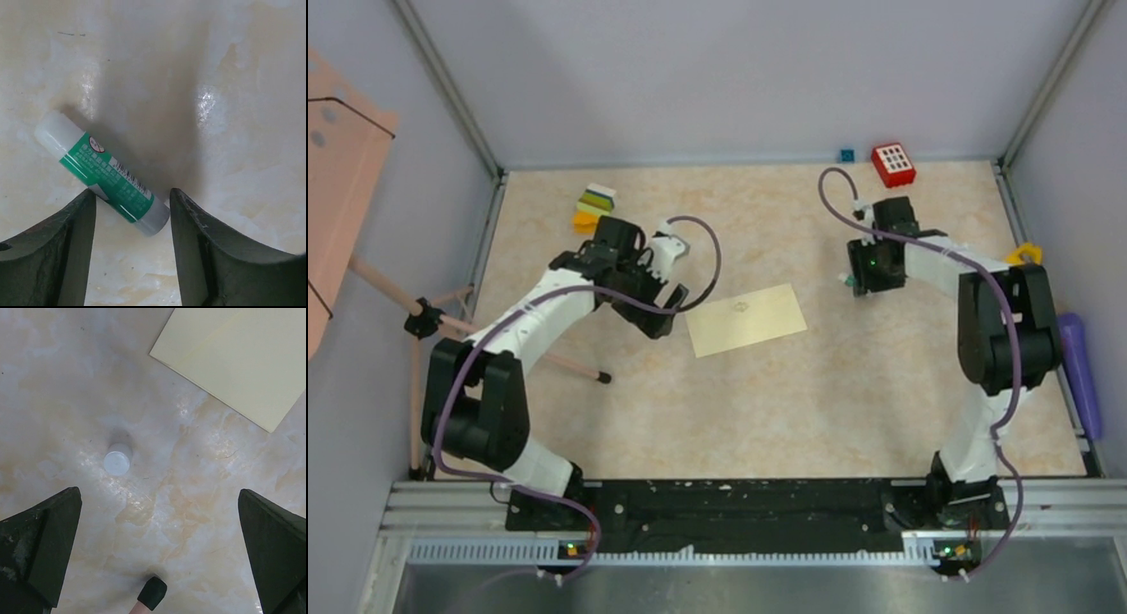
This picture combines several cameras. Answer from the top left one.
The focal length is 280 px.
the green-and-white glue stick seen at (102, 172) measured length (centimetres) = 8.0
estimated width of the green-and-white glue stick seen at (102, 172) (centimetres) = 1.9
